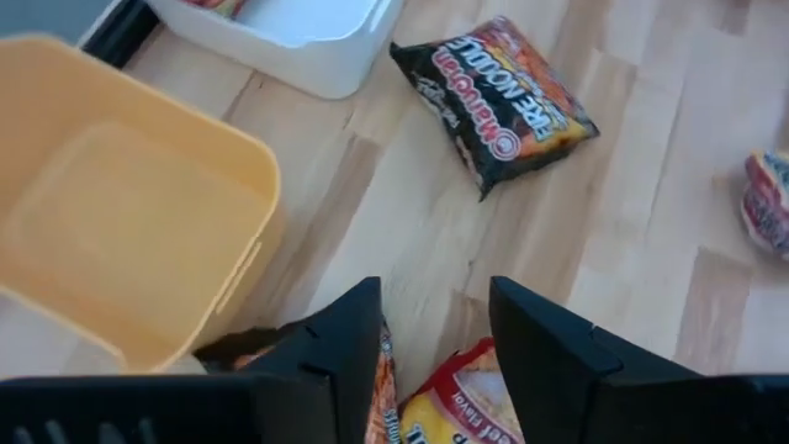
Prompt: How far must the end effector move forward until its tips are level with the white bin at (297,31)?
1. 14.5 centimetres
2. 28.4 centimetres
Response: 2. 28.4 centimetres

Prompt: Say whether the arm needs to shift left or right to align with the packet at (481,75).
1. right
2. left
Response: 1. right

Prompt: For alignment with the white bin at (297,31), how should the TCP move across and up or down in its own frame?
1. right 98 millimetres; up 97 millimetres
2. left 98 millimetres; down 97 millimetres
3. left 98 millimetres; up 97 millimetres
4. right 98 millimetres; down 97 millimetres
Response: 3. left 98 millimetres; up 97 millimetres

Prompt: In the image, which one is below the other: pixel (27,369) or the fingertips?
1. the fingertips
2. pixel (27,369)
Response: 2. pixel (27,369)

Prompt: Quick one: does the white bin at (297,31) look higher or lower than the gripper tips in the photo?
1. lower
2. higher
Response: 2. higher

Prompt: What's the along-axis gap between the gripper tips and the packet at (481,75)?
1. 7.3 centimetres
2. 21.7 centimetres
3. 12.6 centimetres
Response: 2. 21.7 centimetres

